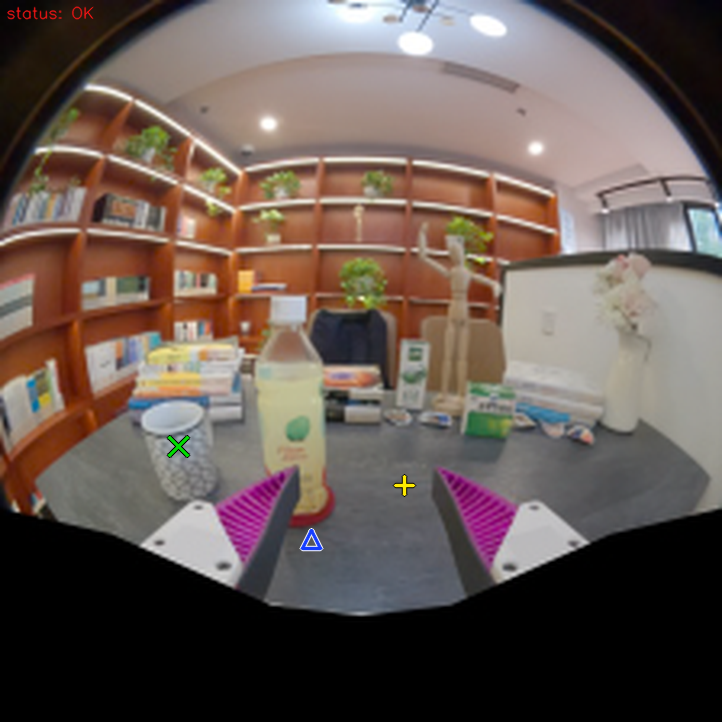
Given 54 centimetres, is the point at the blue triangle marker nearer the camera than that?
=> yes
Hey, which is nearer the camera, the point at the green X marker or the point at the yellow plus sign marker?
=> point at the green X marker
